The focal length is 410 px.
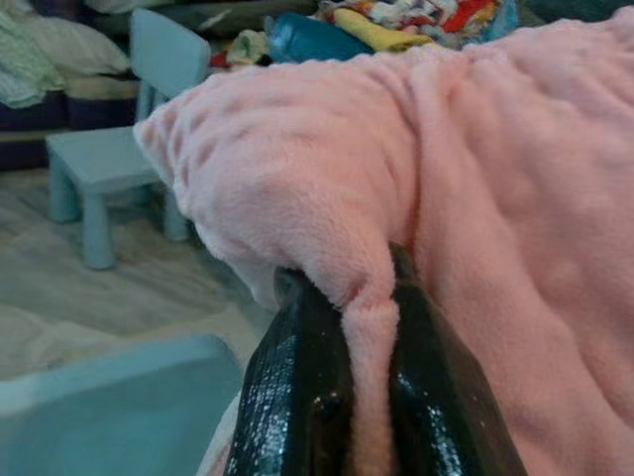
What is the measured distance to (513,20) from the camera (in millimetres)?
945

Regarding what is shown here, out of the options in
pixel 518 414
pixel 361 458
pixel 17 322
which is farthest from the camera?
pixel 17 322

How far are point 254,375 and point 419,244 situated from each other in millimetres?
57

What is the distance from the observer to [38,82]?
4.165 feet

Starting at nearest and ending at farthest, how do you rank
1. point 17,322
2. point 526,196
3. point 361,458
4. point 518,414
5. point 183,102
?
point 361,458 → point 518,414 → point 526,196 → point 183,102 → point 17,322

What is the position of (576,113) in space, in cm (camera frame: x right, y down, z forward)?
(7.8, -3.8, 12.4)

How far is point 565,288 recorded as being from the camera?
96mm

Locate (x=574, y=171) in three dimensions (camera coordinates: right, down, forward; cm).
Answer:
(6.6, -1.8, 10.7)

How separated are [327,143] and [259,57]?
1194mm

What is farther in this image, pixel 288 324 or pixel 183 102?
pixel 183 102

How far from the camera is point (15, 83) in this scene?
1.23 meters

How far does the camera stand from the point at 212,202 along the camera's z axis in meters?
0.09

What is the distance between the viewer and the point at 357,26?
874mm

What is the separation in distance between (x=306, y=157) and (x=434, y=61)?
3.55 inches

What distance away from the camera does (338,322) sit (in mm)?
68

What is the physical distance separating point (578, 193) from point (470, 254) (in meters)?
0.03

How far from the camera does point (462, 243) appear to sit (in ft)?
0.32

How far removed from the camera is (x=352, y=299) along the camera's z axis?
0.223 feet

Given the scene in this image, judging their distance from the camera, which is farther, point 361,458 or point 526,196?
point 526,196

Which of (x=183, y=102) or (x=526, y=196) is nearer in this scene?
(x=526, y=196)

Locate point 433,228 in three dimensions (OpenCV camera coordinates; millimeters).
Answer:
(28, -2, 103)

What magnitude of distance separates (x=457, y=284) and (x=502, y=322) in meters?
0.01

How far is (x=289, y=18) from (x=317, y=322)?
1.01m
